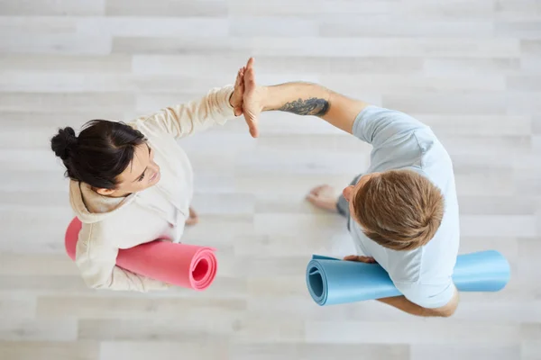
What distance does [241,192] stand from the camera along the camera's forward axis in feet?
7.77

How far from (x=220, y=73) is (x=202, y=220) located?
814 millimetres

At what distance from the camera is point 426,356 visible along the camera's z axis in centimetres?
227

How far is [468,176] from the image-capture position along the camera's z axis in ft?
7.88

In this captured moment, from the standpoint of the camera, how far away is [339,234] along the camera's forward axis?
235 cm

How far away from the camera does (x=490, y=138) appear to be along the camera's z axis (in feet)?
8.00

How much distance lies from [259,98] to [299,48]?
106cm

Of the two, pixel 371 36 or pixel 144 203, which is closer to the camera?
pixel 144 203

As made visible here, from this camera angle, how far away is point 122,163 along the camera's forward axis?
124 cm

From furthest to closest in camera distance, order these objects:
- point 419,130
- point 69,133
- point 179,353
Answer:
point 179,353 > point 419,130 > point 69,133

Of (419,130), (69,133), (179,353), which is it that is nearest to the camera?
(69,133)

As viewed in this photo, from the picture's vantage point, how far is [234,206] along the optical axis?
7.73 feet

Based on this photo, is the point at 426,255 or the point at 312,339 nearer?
the point at 426,255

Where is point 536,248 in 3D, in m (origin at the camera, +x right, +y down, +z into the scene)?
(1.42, 0.37, 2.37)

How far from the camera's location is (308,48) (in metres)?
2.49

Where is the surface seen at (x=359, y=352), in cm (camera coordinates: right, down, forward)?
(45, 88, 227)

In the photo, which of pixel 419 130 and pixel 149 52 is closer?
pixel 419 130

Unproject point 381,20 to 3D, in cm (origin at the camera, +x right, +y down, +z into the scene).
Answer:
(63, -91, 252)

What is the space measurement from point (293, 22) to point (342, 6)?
0.29 metres

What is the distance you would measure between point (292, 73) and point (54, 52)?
1.34 meters

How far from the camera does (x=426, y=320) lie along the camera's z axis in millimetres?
2281

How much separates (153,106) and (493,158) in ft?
6.14

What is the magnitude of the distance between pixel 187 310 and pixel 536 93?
225 cm
